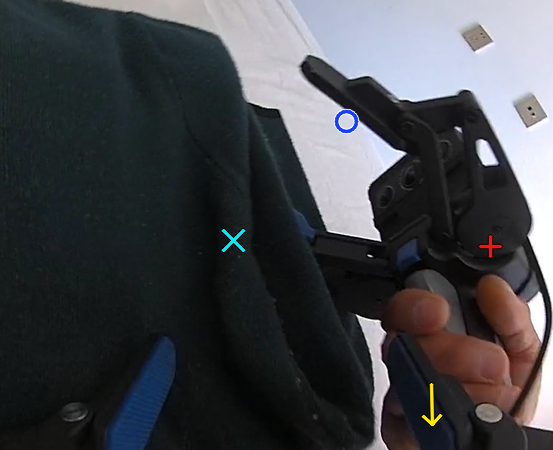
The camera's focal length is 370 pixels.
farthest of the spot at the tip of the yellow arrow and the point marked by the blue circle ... the point marked by the blue circle
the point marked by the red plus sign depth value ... 15 cm
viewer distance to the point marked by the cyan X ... 16 cm
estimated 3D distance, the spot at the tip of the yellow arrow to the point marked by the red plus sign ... 10 cm
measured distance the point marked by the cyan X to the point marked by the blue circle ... 34 cm
